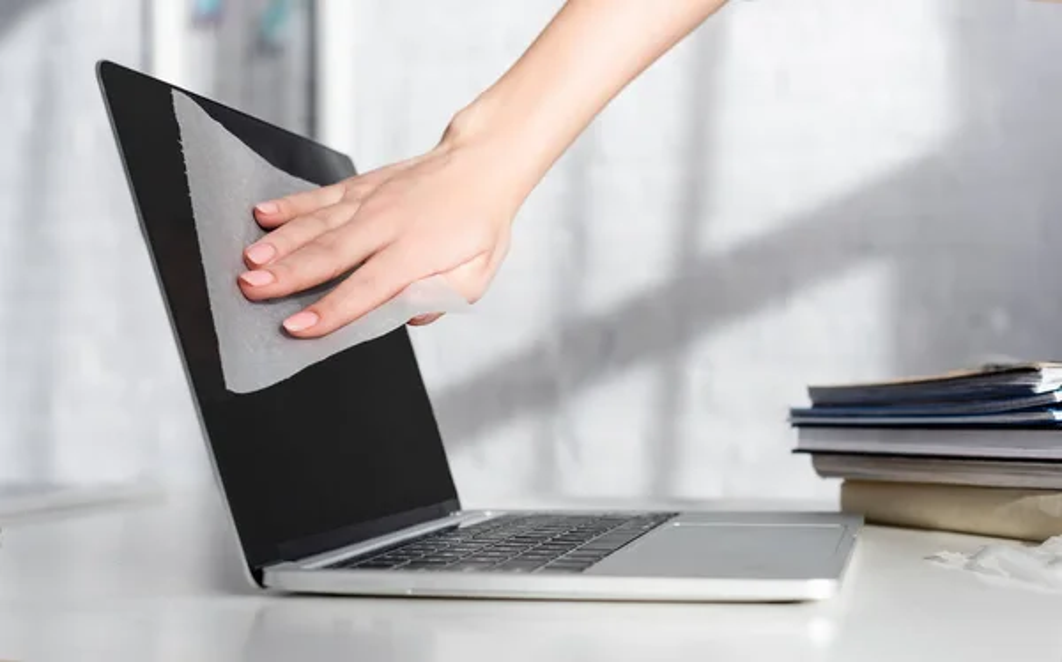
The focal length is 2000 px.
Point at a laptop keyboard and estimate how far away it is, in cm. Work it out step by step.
Location: (514, 546)
Edge pixels: (333, 567), (673, 514)
Size in pixels = √((673 − 333)² + (567 − 514)²) = 344 px
Real size ≈ 12.9 cm
Distance = focal length × real size ÷ size in pixels = 2000 × 12.9 ÷ 344 = 75.0 cm
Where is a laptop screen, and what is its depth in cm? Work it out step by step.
Location: (305, 420)
Edge pixels: (107, 62), (369, 537)
Size in pixels = √((369 − 107)² + (537 − 62)²) = 542 px
Real size ≈ 20.7 cm
Distance = focal length × real size ÷ size in pixels = 2000 × 20.7 ÷ 542 = 76.4 cm
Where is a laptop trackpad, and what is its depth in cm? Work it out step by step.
Location: (730, 553)
Edge pixels: (588, 570), (838, 546)
Size in pixels = √((838 − 588)² + (570 − 546)²) = 251 px
Real size ≈ 9.0 cm
Distance = focal length × real size ÷ size in pixels = 2000 × 9.0 ÷ 251 = 71.7 cm
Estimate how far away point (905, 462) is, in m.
0.893
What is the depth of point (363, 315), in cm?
73.5
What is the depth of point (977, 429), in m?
0.853
